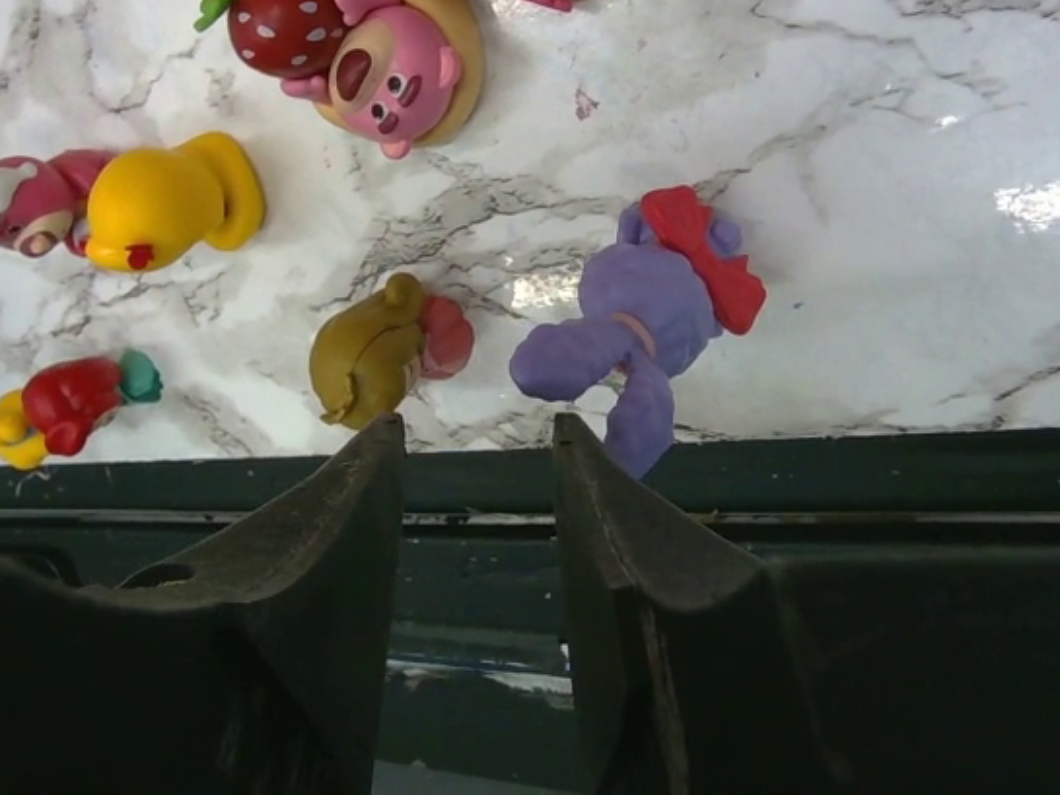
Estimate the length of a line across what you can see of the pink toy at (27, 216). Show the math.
True size ~ 3.3 cm
Edge pixels: (27, 158), (27, 255)
Apparent size = 255 - 158 = 97 px
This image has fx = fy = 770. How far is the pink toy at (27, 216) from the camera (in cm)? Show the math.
Distance from the camera = focal length * true size / apparent size = 770 * 3.3 / 97 = 26.2 cm
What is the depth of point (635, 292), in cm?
17.9
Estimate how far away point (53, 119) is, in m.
0.297
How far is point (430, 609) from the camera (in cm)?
31.6
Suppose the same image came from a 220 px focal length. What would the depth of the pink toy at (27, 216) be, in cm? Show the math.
Distance from the camera = focal length * true size / apparent size = 220 * 3.3 / 97 = 7.5 cm
